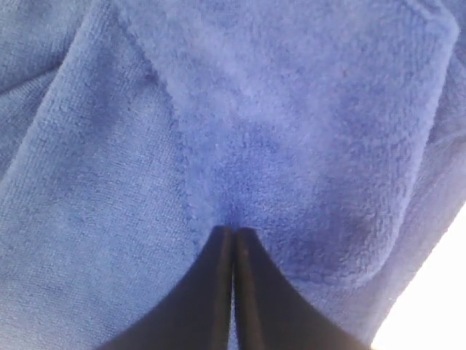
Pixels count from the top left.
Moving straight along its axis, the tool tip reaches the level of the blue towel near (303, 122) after 2.2 centimeters.
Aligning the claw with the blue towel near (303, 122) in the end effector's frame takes 2.6 centimeters right and 4.0 centimeters up.
